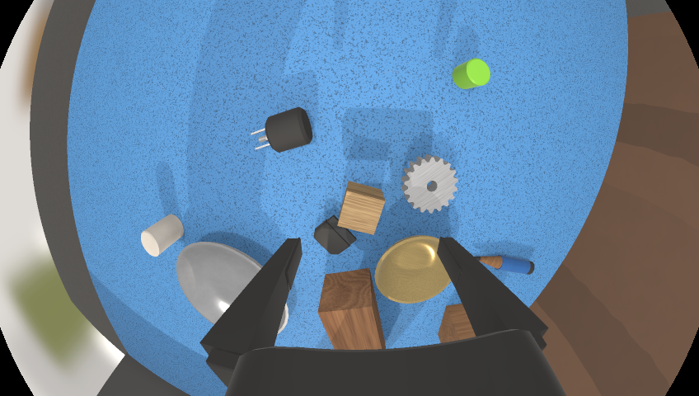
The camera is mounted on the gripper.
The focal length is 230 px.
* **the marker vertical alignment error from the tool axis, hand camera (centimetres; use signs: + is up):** -7.9
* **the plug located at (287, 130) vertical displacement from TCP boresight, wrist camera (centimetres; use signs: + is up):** +5.6
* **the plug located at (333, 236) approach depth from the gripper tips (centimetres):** 8.4
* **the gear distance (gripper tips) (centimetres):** 9.9
